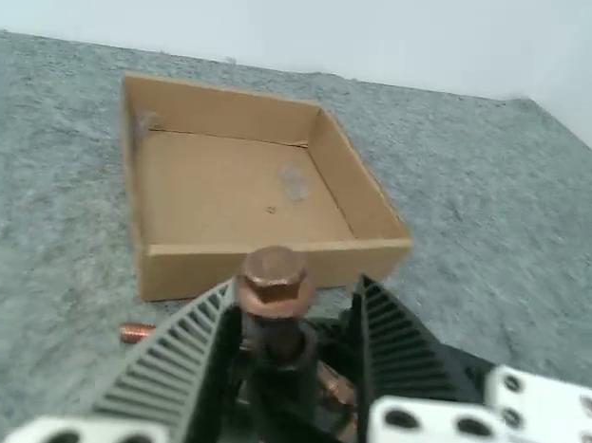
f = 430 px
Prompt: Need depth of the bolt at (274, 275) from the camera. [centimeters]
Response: Estimated at 10.5 cm.

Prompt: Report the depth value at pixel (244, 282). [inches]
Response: Roughly 4.3 in.

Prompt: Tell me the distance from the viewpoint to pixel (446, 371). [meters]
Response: It's about 0.086 m away.

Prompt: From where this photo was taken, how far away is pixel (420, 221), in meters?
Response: Its depth is about 0.439 m.

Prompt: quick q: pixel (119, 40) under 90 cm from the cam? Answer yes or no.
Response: Yes.

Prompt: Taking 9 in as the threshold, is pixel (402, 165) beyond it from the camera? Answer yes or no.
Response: Yes.

